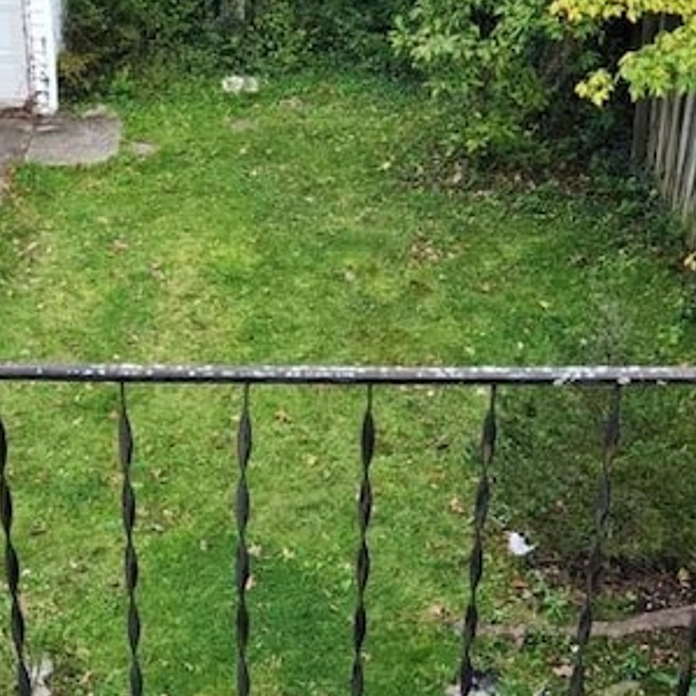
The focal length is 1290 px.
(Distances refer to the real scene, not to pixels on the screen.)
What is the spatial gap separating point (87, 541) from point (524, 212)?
14.9 ft

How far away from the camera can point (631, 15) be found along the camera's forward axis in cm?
554

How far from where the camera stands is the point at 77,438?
6.07 metres

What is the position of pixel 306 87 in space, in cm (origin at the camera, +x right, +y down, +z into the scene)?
(-38, -229, 1136)

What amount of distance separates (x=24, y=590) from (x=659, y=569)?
2.51 metres

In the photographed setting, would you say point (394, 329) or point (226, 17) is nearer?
point (394, 329)

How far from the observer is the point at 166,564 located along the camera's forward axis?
16.9 ft

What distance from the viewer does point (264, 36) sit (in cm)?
1195

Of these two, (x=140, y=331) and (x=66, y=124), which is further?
(x=66, y=124)

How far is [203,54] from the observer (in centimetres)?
1164

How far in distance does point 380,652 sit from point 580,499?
1.04 meters

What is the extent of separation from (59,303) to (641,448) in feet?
12.3

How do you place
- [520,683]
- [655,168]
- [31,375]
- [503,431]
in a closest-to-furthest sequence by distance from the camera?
[31,375], [520,683], [503,431], [655,168]

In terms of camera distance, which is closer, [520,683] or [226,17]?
[520,683]

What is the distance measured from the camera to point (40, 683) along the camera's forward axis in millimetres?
4484

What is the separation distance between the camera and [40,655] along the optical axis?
15.2ft

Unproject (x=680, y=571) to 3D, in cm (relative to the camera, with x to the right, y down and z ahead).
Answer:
(130, 88, 512)

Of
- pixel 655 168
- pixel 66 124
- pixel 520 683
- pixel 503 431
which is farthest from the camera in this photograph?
pixel 66 124

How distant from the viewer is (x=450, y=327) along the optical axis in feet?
23.9

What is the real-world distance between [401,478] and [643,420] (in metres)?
1.08

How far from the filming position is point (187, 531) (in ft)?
17.6

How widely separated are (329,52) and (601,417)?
24.5ft

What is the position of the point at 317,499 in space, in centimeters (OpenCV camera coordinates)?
(-14, 67, 565)
